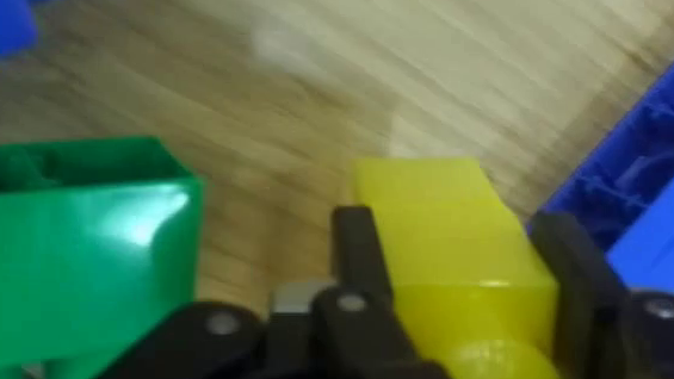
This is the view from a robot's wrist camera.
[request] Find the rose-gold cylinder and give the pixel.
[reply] No rose-gold cylinder visible
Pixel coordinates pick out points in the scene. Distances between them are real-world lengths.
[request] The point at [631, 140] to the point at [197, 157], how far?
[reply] 13.9 cm
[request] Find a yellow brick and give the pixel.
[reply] [457, 254]
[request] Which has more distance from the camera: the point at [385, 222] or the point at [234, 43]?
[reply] The point at [234, 43]
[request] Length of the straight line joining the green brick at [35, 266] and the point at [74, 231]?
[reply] 1.0 cm
